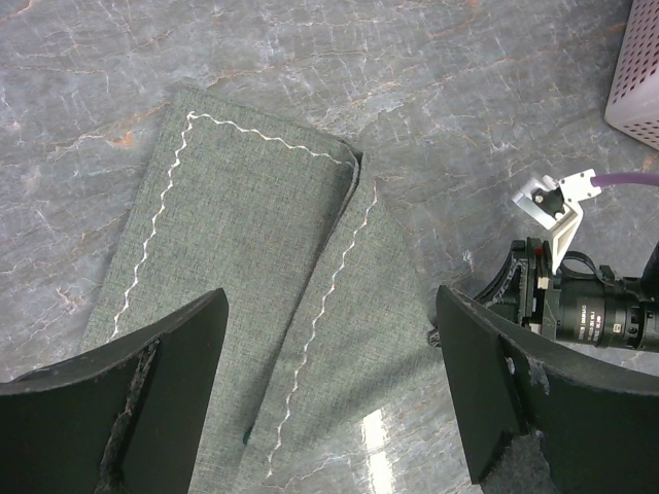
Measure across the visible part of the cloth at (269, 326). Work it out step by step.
True size ≈ 29.8 cm
Endpoints: (155, 150), (337, 430)
Apparent size = √((337 - 155)² + (430 - 150)²) = 334 px
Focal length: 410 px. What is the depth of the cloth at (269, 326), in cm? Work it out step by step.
Distance from the camera = focal length × true size / apparent size = 410 × 29.8 / 334 = 36.6 cm
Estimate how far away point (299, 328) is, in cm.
36.6
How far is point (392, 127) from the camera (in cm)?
40.4
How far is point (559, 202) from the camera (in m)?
0.293
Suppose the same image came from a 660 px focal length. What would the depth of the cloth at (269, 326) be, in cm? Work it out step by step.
Distance from the camera = focal length × true size / apparent size = 660 × 29.8 / 334 = 58.9 cm
